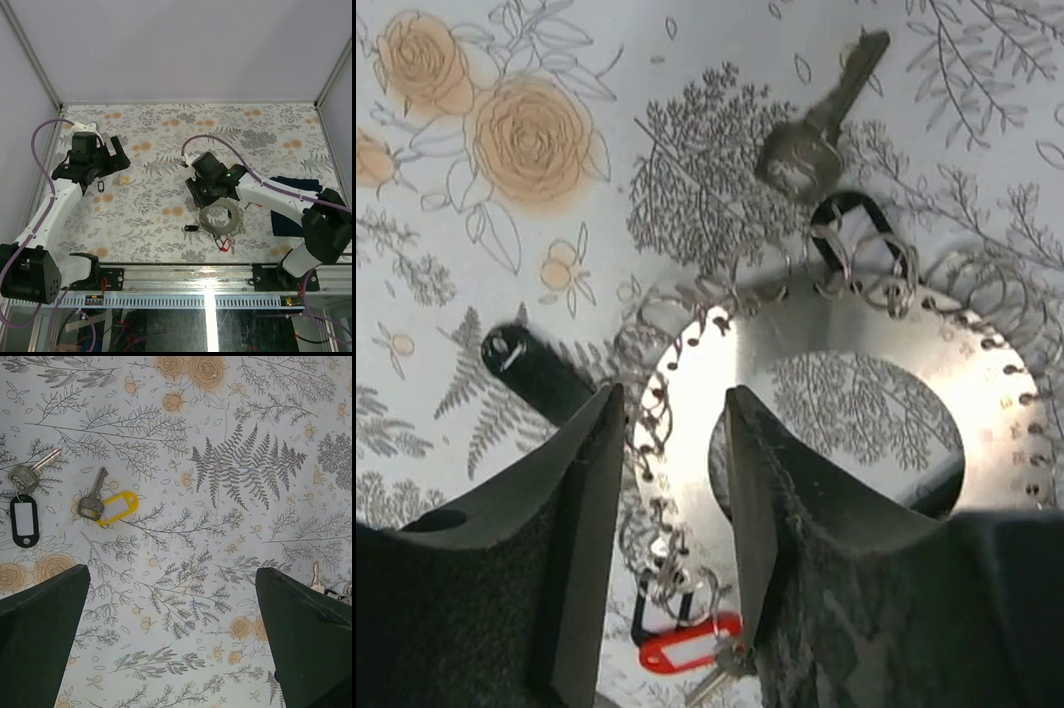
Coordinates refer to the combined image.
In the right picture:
If I wanted my jaws lined up with the glossy red tag near (690, 647), how far would I slide sideways (millimetres)?
=> 6 mm to the right
